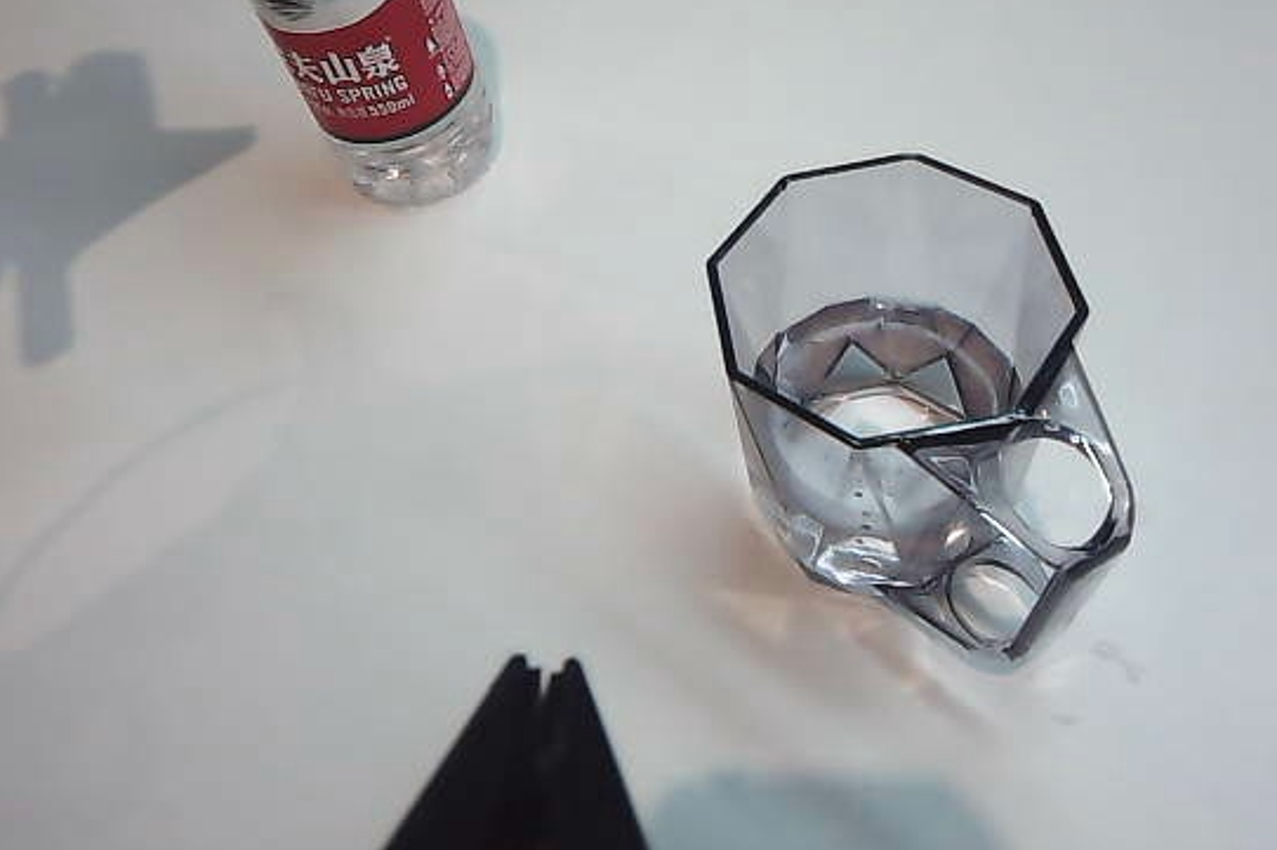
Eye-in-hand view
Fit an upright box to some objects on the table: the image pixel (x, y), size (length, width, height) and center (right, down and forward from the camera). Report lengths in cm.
- clear plastic mug: [922, 429], [9.7, 7.5, 10.0], [7.1, -0.1, 27.3] cm

